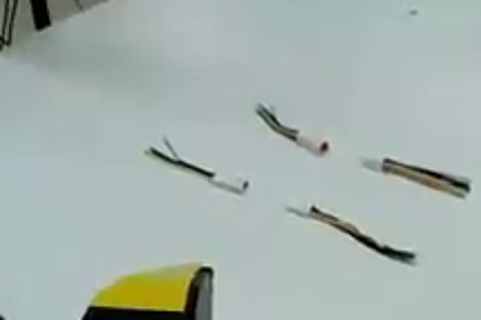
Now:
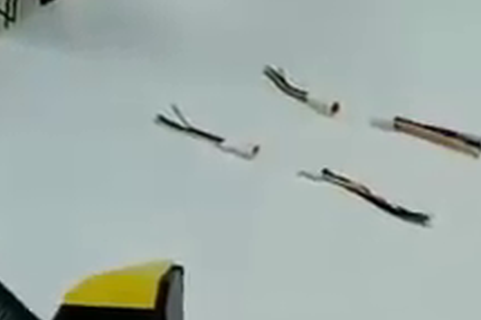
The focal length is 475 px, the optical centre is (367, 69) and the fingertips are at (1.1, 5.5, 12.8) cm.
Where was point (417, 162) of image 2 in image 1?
[404, 202]
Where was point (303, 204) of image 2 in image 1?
[290, 240]
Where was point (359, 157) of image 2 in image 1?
[347, 196]
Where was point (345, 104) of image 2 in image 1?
[334, 143]
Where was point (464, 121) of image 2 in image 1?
[451, 166]
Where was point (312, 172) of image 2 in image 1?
[300, 209]
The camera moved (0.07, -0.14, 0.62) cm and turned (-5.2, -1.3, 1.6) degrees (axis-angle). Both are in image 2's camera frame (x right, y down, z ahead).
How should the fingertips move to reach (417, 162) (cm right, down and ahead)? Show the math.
Same point in image 1: (404, 202)
Lens distortion: small
Without the rotation = (404, 202) rotated by (5.2, 1.3, -1.6) degrees = (417, 156)
Parallax in y = 156 - 162 = -6 px, too small to triangulate
Depth ~ 30.9 cm
Right of the camera = (x - centre x) * depth / focal length = (417 - 367) * 30.9 / 475 = 3.3 cm
Down from the camera = (y - centre y) * depth / focal length = (162 - 69) * 30.9 / 475 = 6.0 cm
Offset = (right, down, depth) - fingertips = (3.3, 6.0, 30.9) - (1.1, 5.5, 12.8) = (2.2, 0.5, 18.1) cm
Between the fingers? no
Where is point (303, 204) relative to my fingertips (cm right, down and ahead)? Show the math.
Same point in image 1: (290, 240)
Lens distortion: too large to triangulate
Depth ~ 27.7 cm
Right of the camera ~ -3.9 cm
Down from the camera ~ 8.2 cm
Offset = (right, down, depth) - fingertips = (-3.9, 8.2, 27.7) - (1.1, 5.5, 12.8) = (-5.0, 2.7, 14.9) cm
Between the fingers? no
